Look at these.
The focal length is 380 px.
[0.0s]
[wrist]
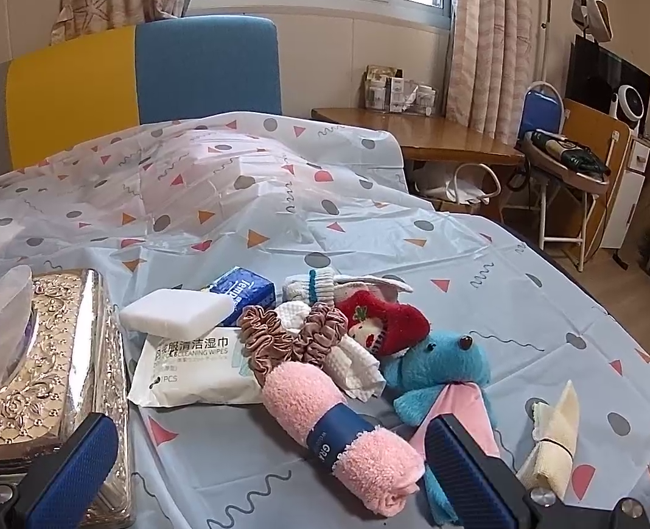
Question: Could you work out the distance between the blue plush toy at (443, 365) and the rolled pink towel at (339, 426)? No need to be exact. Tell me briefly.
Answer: Just about 9 cm.

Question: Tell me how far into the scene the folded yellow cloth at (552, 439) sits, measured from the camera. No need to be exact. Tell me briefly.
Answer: Roughly 22 cm.

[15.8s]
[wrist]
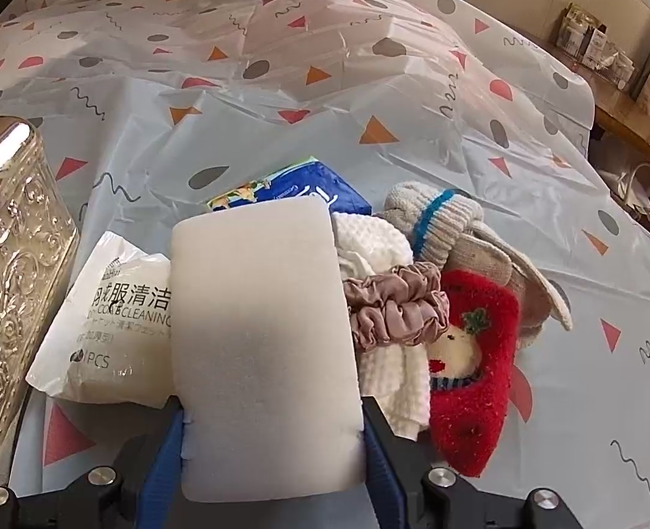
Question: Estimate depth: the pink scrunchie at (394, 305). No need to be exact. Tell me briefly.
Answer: Depth: 15 cm.

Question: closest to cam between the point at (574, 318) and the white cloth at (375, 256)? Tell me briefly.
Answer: That's the white cloth at (375, 256).

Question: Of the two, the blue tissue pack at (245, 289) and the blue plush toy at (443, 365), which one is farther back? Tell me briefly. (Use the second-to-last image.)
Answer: I think the blue tissue pack.

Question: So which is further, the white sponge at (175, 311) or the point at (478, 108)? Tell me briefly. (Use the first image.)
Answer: The point at (478, 108) is further.

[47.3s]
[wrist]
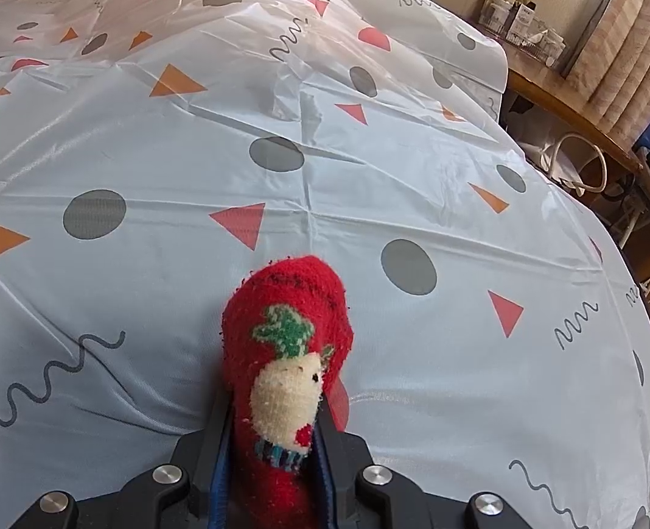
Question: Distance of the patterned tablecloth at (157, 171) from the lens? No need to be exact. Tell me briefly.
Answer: Depth: 17 cm.

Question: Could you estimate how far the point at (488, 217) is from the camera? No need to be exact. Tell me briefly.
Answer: The camera is 24 cm from the point at (488, 217).

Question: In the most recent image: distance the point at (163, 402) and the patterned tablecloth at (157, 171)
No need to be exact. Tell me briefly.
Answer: Approximately 12 cm.

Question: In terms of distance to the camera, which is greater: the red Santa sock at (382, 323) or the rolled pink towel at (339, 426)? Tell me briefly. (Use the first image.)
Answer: The red Santa sock is farther.

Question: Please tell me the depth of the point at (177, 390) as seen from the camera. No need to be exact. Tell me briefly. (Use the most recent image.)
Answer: Roughly 12 cm.

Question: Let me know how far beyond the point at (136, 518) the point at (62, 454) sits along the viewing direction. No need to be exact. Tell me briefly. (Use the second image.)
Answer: 6 cm behind.

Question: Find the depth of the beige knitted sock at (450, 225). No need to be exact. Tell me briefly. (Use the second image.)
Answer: Looks like 18 cm.

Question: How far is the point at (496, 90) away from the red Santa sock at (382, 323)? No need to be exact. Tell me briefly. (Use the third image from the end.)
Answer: ~135 cm

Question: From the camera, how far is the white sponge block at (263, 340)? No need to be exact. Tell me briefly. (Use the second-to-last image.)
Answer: Maybe 11 cm.

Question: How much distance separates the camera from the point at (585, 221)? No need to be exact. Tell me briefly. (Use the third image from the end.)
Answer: Its depth is about 156 cm.

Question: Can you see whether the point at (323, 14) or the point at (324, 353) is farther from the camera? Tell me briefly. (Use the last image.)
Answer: Looks like the point at (323, 14).

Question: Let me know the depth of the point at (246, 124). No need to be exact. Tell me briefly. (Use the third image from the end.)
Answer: Depth: 78 cm.

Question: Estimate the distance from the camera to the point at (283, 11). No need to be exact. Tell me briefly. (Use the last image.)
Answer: The depth is 25 cm.

